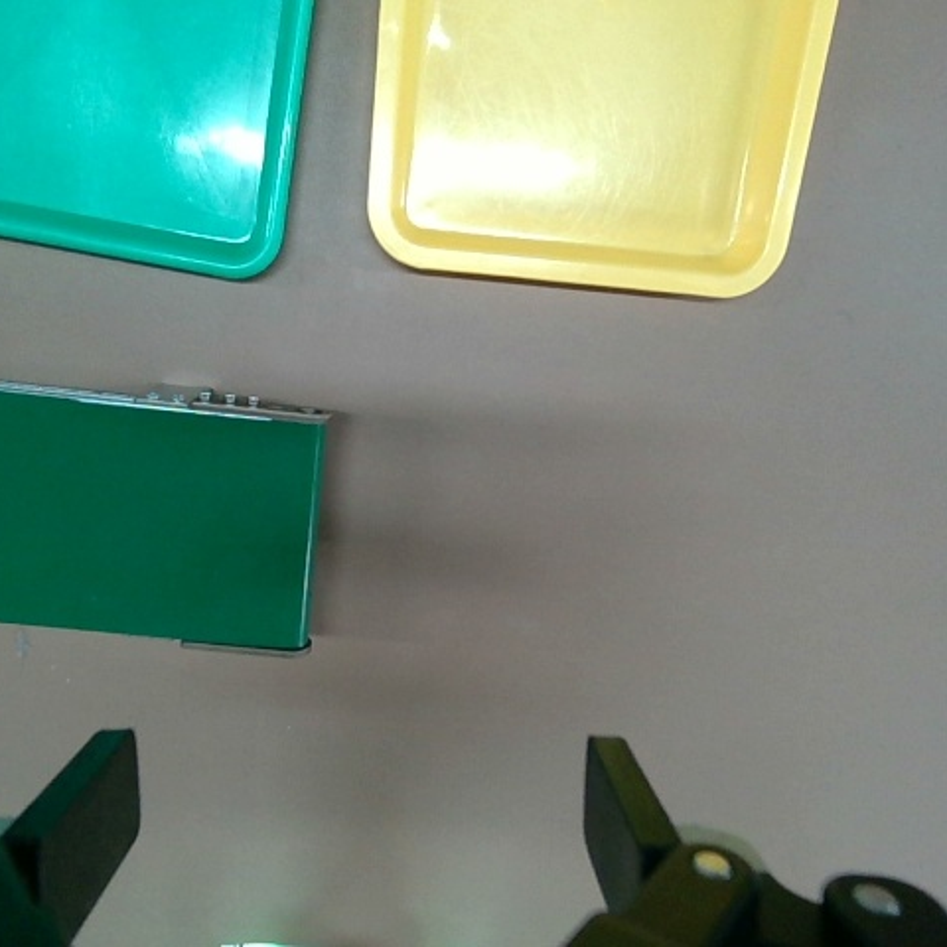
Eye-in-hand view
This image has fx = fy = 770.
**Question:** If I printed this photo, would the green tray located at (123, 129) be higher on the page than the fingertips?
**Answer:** Yes

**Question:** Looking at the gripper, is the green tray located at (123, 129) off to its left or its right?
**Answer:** Left

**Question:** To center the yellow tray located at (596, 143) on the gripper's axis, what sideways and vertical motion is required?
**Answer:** Right 12.7 centimeters and up 23.3 centimeters

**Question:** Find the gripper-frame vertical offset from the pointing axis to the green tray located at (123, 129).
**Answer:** Up 23.9 centimeters

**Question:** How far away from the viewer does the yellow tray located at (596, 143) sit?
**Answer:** 48.2 centimeters

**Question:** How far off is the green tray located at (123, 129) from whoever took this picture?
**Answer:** 47.2 centimeters

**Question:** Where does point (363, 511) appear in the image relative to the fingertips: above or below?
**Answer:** Above

